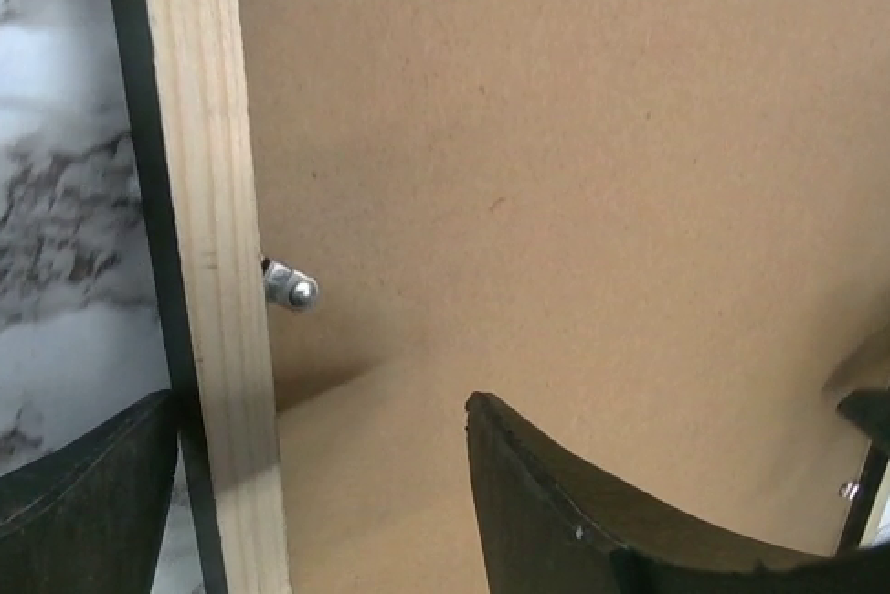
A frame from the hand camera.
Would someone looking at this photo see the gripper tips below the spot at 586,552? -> No.
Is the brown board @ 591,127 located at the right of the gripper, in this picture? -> Yes.
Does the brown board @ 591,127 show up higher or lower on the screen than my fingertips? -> The brown board @ 591,127 is higher in the picture.
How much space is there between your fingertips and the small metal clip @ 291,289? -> Around 26 millimetres to the small metal clip @ 291,289.
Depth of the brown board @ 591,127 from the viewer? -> Somewhere near 186 millimetres.
